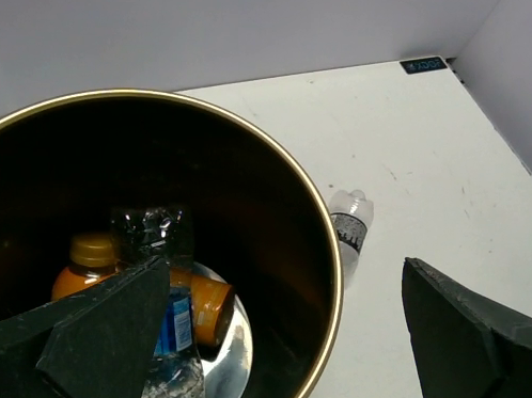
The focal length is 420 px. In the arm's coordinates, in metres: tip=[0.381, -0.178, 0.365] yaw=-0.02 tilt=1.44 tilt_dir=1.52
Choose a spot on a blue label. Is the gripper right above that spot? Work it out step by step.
Blue label: at (174, 338)
Spot straight below the gripper: (202, 394)
Offset right in the image ≈ -0.034 m
Offset up in the image ≈ 0.030 m
Image right, in the arm's axes = (cos(yaw), sin(yaw)) = (cos(-0.02), sin(-0.02)) = (1.000, -0.020)
Image up, in the arm's axes = (-sin(yaw), cos(yaw)) = (0.020, 1.000)
Move = offset right × image right + offset up × image up = -0.034 × (1.000, -0.020) + 0.030 × (0.020, 1.000) = (-0.033, 0.031) m
Goal = tip + move = (0.381, -0.178) + (-0.033, 0.031) = (0.348, -0.147) m
Distance to move = √((-0.033)² + 0.031²) = 0.045 m
Lined up (within 0.02 m)? 0.045 ≥ 0.02, so no
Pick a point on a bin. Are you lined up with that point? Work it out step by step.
Bin: at (48, 168)
Spot straight below the gripper: (202, 394)
Offset right in the image ≈ -0.129 m
Offset up in the image ≈ 0.101 m
Image right, in the arm's axes = (cos(yaw), sin(yaw)) = (cos(-0.02), sin(-0.02)) = (1.000, -0.020)
Image up, in the arm's axes = (-sin(yaw), cos(yaw)) = (0.020, 1.000)
Move = offset right × image right + offset up × image up = -0.129 × (1.000, -0.020) + 0.101 × (0.020, 1.000) = (-0.127, 0.104) m
Goal = tip + move = (0.381, -0.178) + (-0.127, 0.104) = (0.254, -0.074) m
Distance to move = √((-0.127)² + 0.104²) = 0.164 m
Lined up (within 0.02 m)? 0.164 ≥ 0.02, so no
